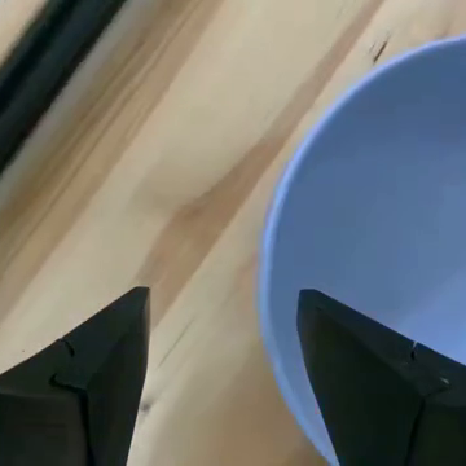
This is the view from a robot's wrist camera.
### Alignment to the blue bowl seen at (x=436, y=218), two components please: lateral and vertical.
right by 0.092 m, up by 0.003 m

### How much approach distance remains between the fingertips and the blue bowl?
0.072 m

